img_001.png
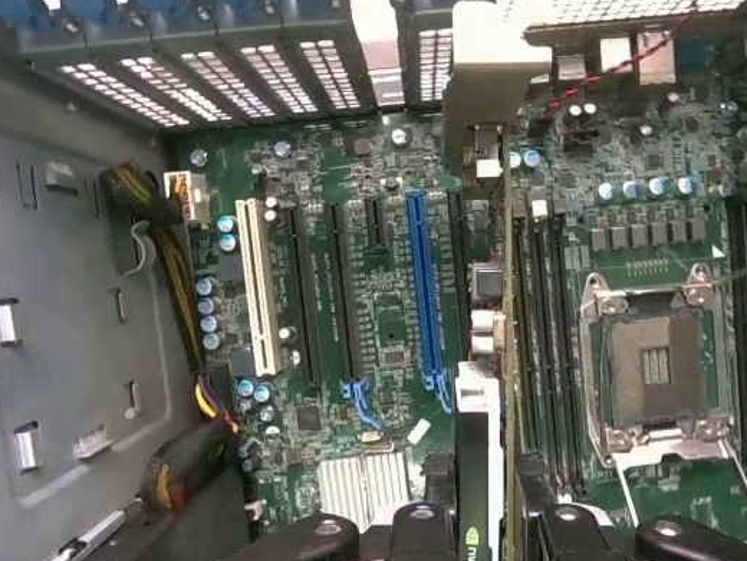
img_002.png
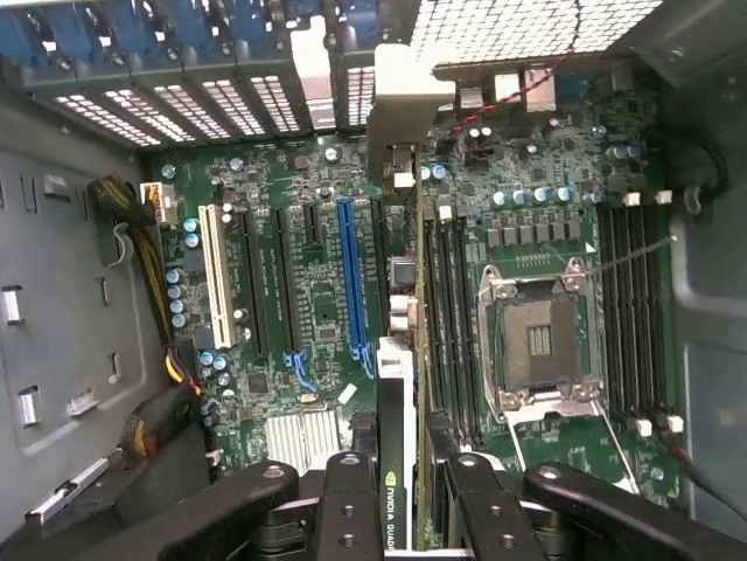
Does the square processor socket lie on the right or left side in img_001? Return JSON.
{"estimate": "right"}
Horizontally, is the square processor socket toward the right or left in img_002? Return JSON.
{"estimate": "right"}
